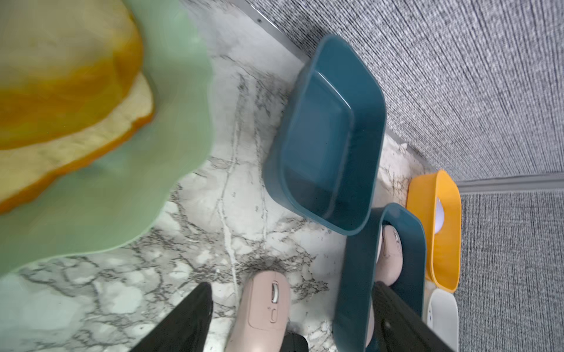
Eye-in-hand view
Pixel (366, 143) and pixel (307, 237): which one is nearer to the camera?
Pixel (307, 237).
Straight-line distance, pixel (53, 83) to pixel (151, 301)? Round it. Say it as you would aloud.
Seventeen centimetres.
Is pixel (151, 301) less than 10 centimetres from the camera?
No.
Who's farther from the camera here, pixel (270, 69) or pixel (53, 83)?
Pixel (270, 69).
